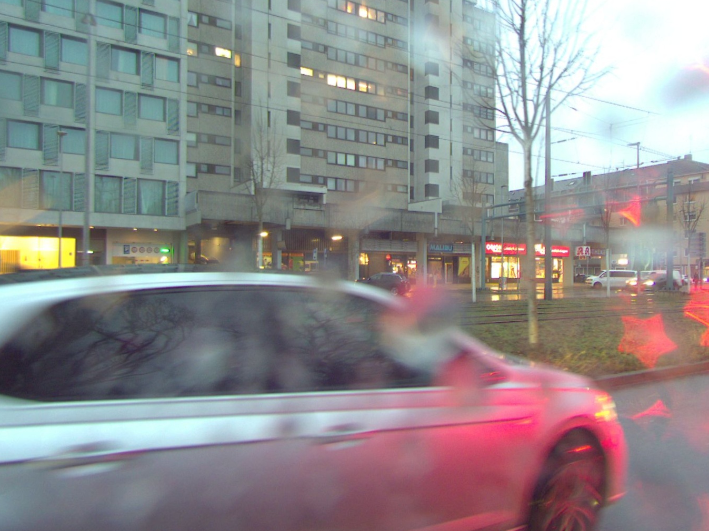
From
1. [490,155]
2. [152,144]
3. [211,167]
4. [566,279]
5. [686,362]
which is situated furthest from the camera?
[490,155]

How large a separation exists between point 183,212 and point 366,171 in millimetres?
27060

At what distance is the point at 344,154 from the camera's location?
57.2 metres

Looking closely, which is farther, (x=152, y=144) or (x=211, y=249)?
(x=211, y=249)

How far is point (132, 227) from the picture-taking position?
120 ft

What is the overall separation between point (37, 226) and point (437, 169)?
42.2 m

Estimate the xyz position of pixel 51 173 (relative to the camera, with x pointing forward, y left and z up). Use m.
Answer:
(32.35, 19.26, 5.60)

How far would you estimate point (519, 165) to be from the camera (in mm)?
8142

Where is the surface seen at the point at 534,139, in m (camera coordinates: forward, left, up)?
(7.93, -2.73, 1.85)

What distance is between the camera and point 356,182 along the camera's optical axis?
58.3 meters

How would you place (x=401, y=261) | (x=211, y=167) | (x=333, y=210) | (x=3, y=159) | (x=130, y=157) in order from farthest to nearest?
1. (x=401, y=261)
2. (x=211, y=167)
3. (x=333, y=210)
4. (x=130, y=157)
5. (x=3, y=159)

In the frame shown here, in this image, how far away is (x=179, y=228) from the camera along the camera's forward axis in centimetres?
3765

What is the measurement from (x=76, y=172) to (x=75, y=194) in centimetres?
142

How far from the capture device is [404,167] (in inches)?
2428

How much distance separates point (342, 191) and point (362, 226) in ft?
48.7

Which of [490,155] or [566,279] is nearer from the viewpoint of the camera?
[566,279]

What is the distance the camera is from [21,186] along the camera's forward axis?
102 feet

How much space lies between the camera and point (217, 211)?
3454cm

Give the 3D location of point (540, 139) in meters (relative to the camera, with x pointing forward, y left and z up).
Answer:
(8.16, -2.91, 1.90)

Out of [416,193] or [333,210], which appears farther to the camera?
[416,193]

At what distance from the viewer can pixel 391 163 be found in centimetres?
6068

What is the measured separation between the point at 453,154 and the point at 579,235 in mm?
16797

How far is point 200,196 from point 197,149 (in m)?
16.5
